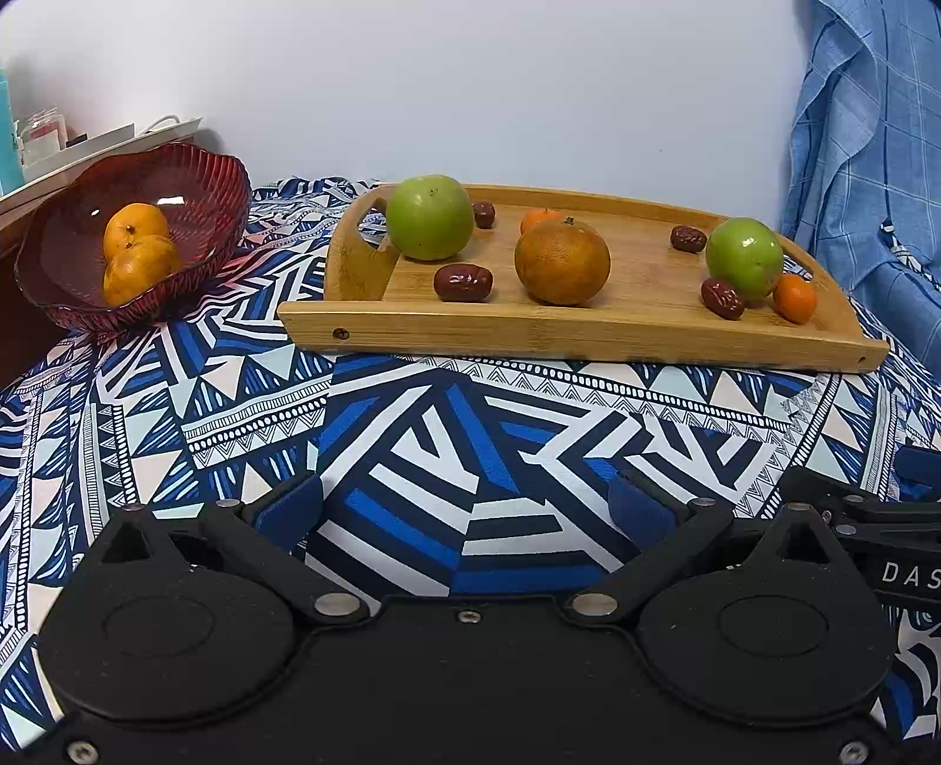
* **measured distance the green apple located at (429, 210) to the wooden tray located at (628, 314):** 13 cm
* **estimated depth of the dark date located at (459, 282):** 23 cm
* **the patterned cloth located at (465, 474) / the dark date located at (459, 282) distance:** 11 cm
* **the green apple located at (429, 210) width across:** 5 cm
